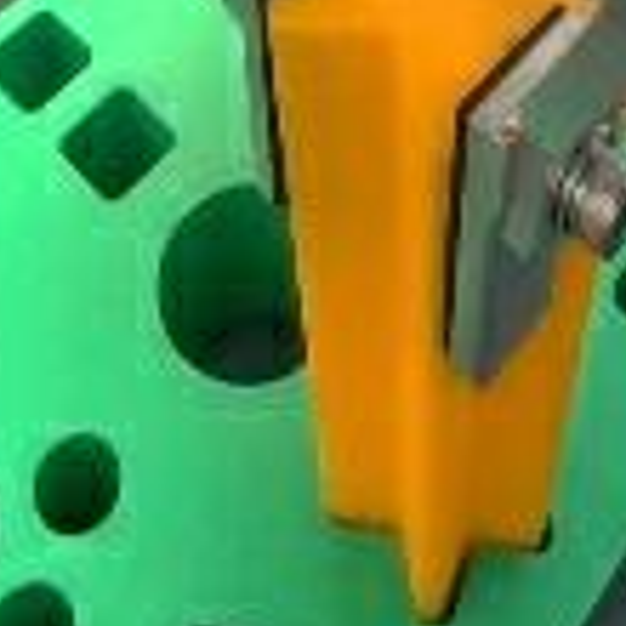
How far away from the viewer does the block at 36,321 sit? Maybe 25.0 centimeters.
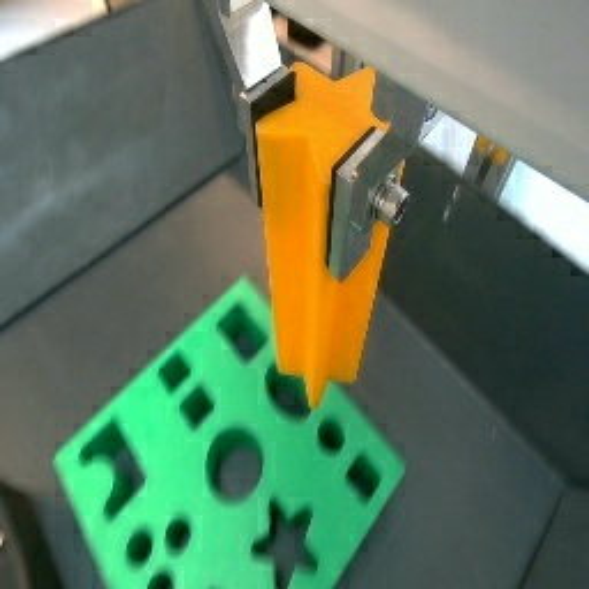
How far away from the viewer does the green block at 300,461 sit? Maybe 33.4 centimeters.
